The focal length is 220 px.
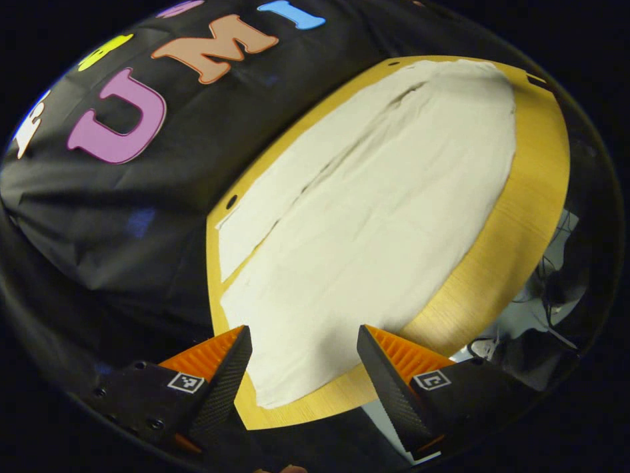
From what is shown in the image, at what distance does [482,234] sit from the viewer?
0.138 metres

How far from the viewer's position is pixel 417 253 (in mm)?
170

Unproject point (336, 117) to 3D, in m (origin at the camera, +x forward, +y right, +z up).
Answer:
(0.461, 0.058, 0.340)

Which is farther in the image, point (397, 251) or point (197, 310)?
point (197, 310)

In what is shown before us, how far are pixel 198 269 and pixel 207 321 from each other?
22.1 cm

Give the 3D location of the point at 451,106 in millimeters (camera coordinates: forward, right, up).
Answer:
(217, 214, 227)

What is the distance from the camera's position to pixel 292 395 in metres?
0.159

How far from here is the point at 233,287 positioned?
0.332 meters

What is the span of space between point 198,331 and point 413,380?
75.8 centimetres

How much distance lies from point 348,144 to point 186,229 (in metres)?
0.638

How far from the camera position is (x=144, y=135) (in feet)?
1.304

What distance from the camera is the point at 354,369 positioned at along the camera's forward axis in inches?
5.73

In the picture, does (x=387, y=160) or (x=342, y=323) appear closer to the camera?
(x=342, y=323)

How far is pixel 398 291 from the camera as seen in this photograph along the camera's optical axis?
0.163 meters

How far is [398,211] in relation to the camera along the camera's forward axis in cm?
20.5

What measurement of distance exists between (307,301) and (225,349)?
127 millimetres

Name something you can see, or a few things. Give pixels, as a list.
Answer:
- pale floor (525, 315)
- wooden table (517, 223)

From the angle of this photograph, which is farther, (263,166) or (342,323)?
(263,166)
